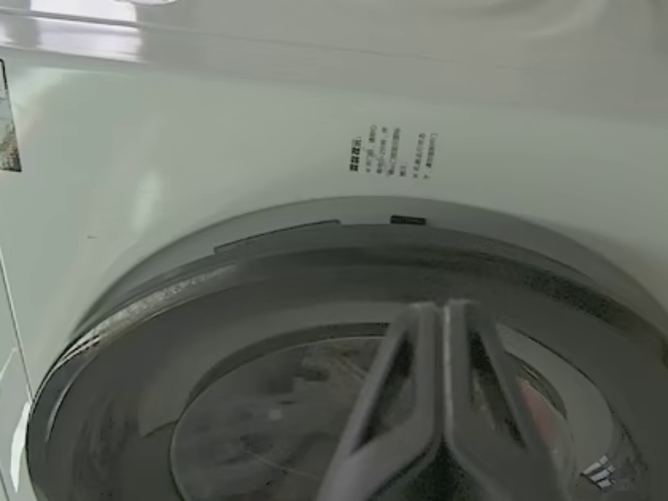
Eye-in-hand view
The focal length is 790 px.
* **range delta the surface at (5, 307) minus the surface at (388, 155):** 93 millimeters
* **the surface at (170, 75) or the surface at (64, 493) nearer camera:** the surface at (170, 75)
* **farthest of the surface at (366, 80) and the surface at (622, 26):** the surface at (622, 26)
* **the surface at (170, 75) to the surface at (388, 155) straight line:** 119 millimeters
* **the surface at (293, 247) camera distance:** 404 millimeters
